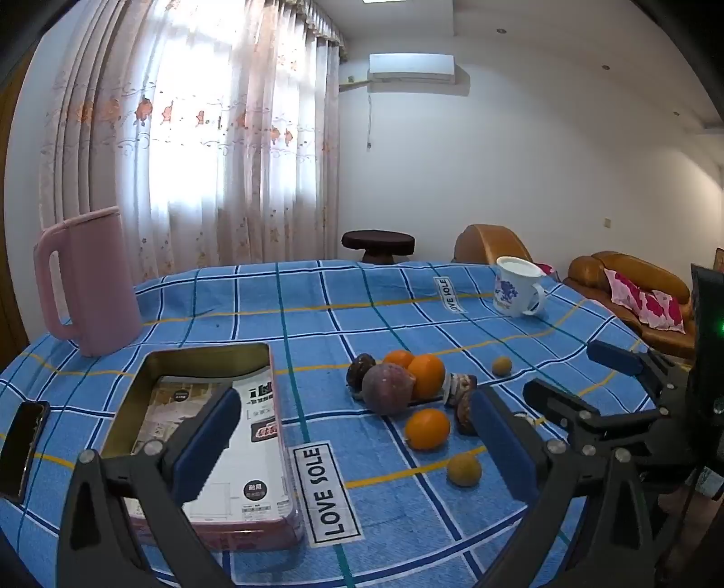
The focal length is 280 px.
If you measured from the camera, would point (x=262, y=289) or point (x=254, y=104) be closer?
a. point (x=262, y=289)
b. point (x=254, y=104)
a. point (x=262, y=289)
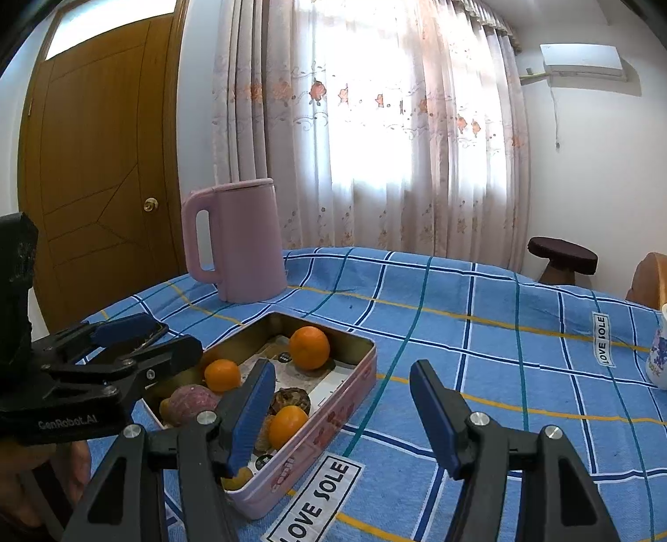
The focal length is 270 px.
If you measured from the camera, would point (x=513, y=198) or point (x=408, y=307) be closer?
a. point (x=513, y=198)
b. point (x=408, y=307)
b. point (x=408, y=307)
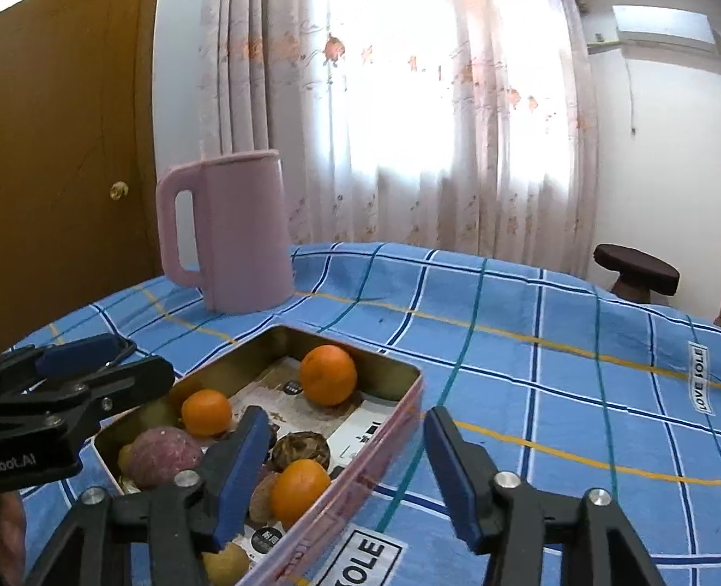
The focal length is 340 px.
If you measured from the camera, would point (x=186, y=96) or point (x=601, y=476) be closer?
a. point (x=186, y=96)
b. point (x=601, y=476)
b. point (x=601, y=476)
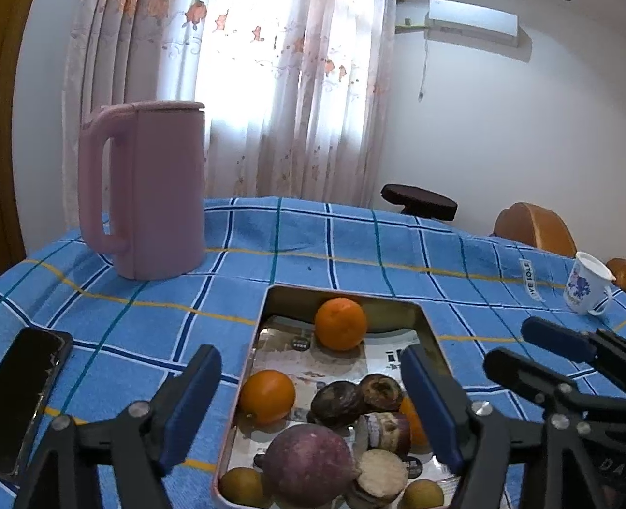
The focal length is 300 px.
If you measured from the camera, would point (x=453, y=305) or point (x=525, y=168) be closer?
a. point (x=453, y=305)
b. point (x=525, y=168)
a. point (x=453, y=305)
